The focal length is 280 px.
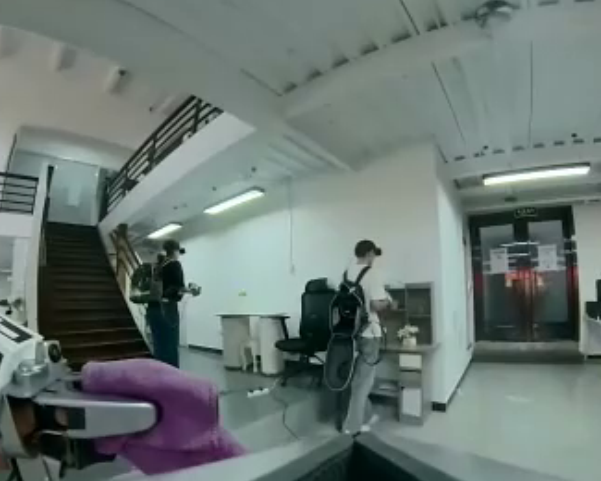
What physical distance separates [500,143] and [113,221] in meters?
6.036

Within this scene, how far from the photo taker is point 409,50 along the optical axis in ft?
5.171

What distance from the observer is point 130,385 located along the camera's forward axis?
8.13 inches

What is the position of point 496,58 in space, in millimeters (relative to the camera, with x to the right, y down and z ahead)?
(1278, -1365, 1556)

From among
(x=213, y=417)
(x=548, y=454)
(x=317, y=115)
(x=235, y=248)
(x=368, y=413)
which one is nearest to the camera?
(x=213, y=417)

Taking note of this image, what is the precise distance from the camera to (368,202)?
9.806 ft

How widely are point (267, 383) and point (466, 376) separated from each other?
8.408 ft

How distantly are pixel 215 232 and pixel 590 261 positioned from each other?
6.073 metres

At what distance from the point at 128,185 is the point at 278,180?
3.182 m

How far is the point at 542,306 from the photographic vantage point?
10.730 ft

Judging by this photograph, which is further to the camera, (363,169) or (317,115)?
(363,169)

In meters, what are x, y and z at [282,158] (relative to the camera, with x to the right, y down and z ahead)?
(-0.225, -0.952, 3.308)

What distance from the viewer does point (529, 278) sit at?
11.481 feet

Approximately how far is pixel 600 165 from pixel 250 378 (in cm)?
498.0

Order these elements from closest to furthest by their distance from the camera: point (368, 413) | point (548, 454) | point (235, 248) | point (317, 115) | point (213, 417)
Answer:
point (213, 417)
point (548, 454)
point (368, 413)
point (317, 115)
point (235, 248)

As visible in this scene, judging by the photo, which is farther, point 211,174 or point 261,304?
point 261,304

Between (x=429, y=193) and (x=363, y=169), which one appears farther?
(x=363, y=169)

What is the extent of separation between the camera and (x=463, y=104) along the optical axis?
6.916 feet

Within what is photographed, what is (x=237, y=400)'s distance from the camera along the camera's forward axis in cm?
225.1

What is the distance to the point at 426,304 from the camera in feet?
7.618

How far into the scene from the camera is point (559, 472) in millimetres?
839

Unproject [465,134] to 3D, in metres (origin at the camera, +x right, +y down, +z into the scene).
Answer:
(1.603, -1.151, 2.514)

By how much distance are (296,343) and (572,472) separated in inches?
102.04
